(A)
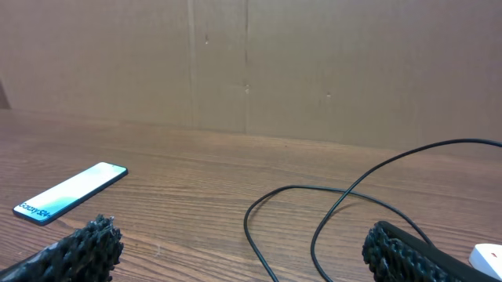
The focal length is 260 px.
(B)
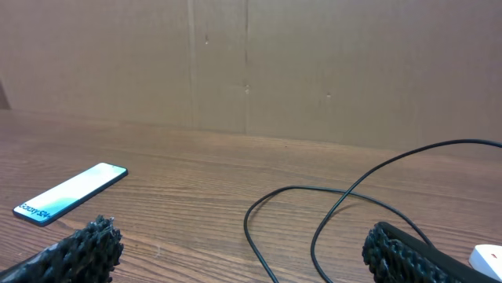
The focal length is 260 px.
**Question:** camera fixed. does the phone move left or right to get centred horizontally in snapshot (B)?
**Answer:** right

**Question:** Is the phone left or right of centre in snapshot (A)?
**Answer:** left

